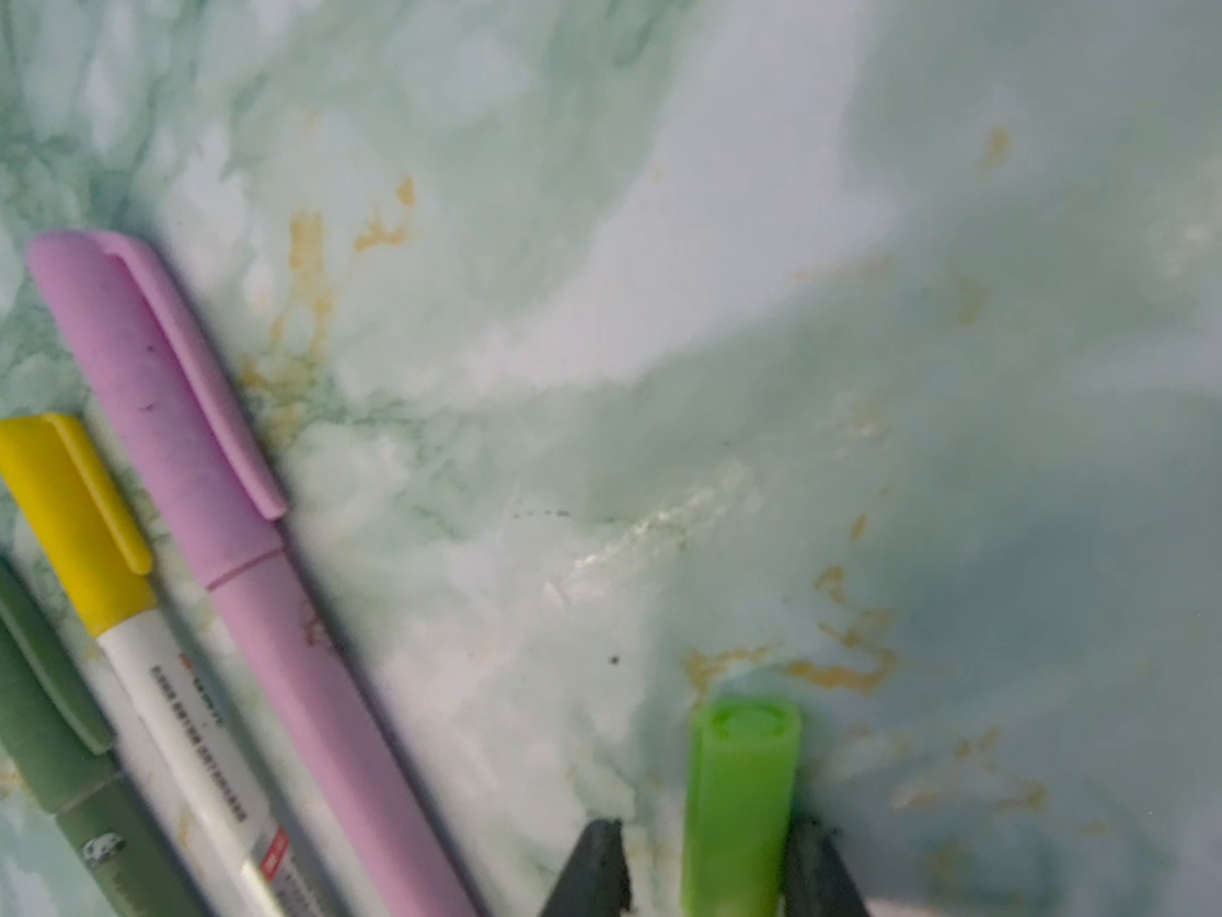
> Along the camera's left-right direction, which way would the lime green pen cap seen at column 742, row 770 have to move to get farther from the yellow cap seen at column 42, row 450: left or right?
right
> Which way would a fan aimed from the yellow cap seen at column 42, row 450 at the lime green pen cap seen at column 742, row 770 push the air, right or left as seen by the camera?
right
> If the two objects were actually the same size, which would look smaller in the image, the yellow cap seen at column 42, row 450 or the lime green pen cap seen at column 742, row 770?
the yellow cap
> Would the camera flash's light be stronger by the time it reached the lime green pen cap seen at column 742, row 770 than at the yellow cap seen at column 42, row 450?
yes
